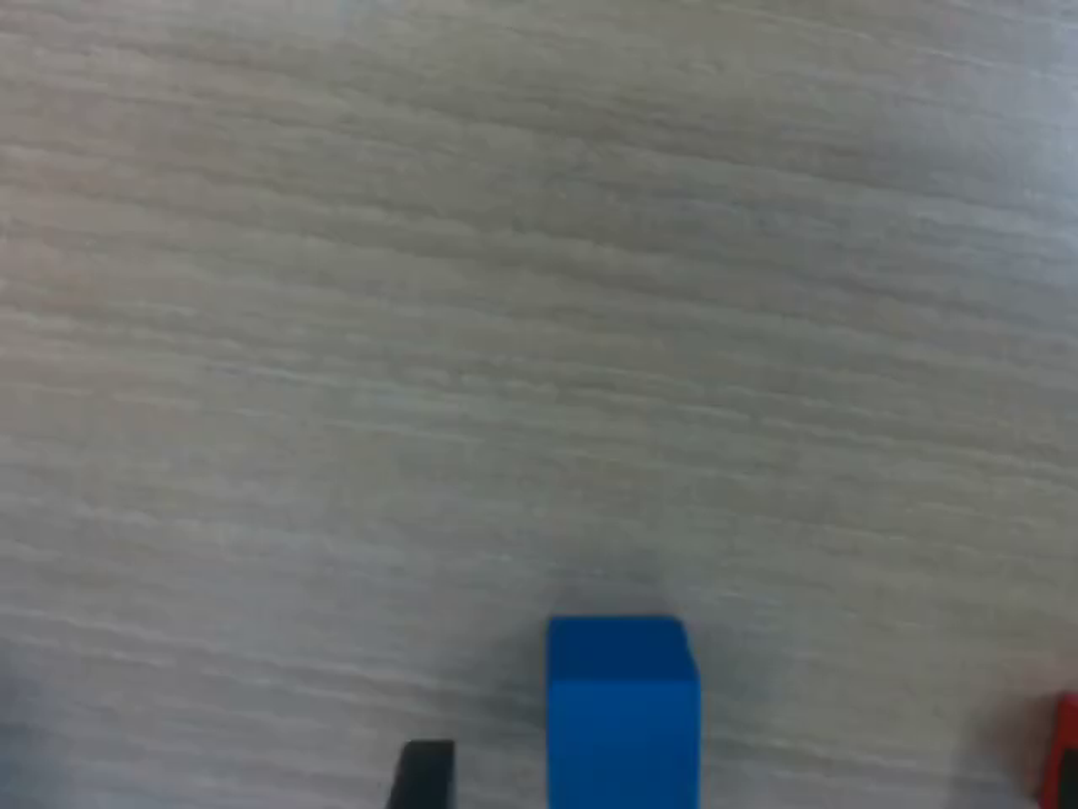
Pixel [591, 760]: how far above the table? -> approx. 27 mm
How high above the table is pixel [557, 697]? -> approx. 26 mm
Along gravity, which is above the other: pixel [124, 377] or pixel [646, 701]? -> pixel [646, 701]
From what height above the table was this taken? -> approx. 179 mm
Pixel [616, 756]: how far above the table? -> approx. 27 mm
